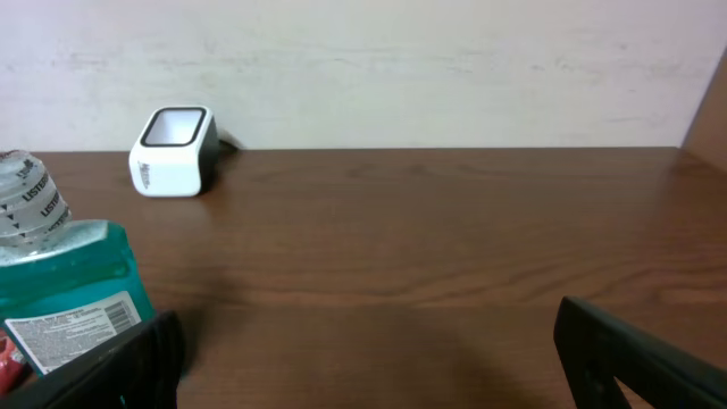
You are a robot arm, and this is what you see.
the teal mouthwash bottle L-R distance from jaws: left by 15 centimetres
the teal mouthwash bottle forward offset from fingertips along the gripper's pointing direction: 8 centimetres
